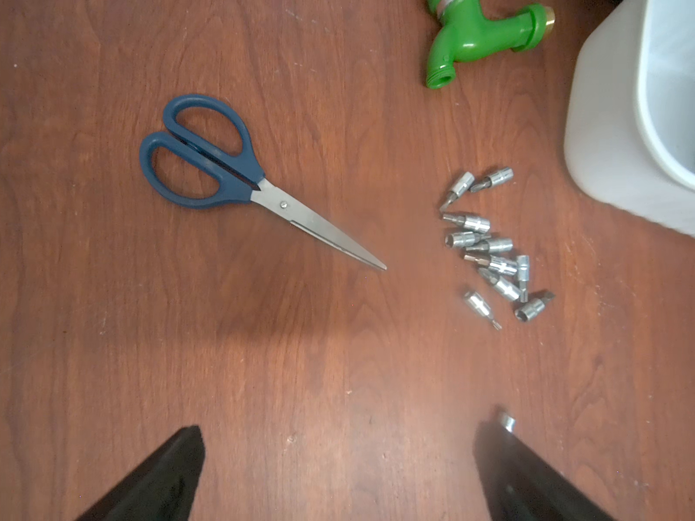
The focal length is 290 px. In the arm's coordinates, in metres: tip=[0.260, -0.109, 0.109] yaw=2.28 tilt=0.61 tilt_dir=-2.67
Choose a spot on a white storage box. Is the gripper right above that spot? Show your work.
White storage box: at (668, 89)
Going straight down, the gripper lands at: (318, 368)
Offset right in the picture ≈ 0.301 m
Offset up in the picture ≈ 0.213 m
Picture right, in the arm's axes = (cos(yaw), sin(yaw)) = (cos(2.28), sin(2.28)) = (-0.651, 0.759)
Picture up, in the arm's axes = (-sin(yaw), cos(yaw)) = (-0.759, -0.651)
Move = offset right × picture right + offset up × picture up = 0.301 × (-0.651, 0.759) + 0.213 × (-0.759, -0.651) = (-0.358, 0.090) m
Target = tip + move = (0.260, -0.109) + (-0.358, 0.090) = (-0.098, -0.019) m
Distance to move = √((-0.358)² + 0.090²) = 0.369 m
Lined up (within 0.02 m)? 0.369 ≥ 0.02, so no
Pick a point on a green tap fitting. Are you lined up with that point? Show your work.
Green tap fitting: at (471, 37)
Going straight down, the gripper lands at: (318, 368)
Offset right in the picture ≈ 0.103 m
Offset up in the picture ≈ 0.214 m
Picture right, in the arm's axes = (cos(yaw), sin(yaw)) = (cos(2.28), sin(2.28)) = (-0.651, 0.759)
Picture up, in the arm's axes = (-sin(yaw), cos(yaw)) = (-0.759, -0.651)
Move = offset right × picture right + offset up × picture up = 0.103 × (-0.651, 0.759) + 0.214 × (-0.759, -0.651) = (-0.229, -0.061) m
Target = tip + move = (0.260, -0.109) + (-0.229, -0.061) = (0.031, -0.170) m
Distance to move = √((-0.229)² + (-0.061)²) = 0.237 m
Lined up (within 0.02 m)? 0.237 ≥ 0.02, so no
